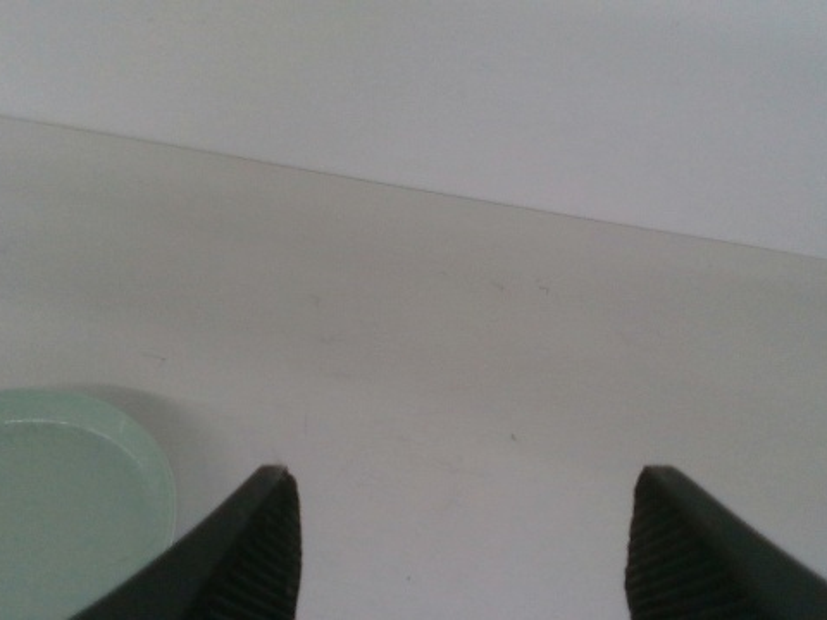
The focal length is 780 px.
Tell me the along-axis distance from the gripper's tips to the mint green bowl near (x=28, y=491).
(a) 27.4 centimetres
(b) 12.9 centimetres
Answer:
(a) 27.4 centimetres
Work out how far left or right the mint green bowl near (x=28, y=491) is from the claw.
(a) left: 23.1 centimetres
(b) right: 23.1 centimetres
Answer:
(a) left: 23.1 centimetres
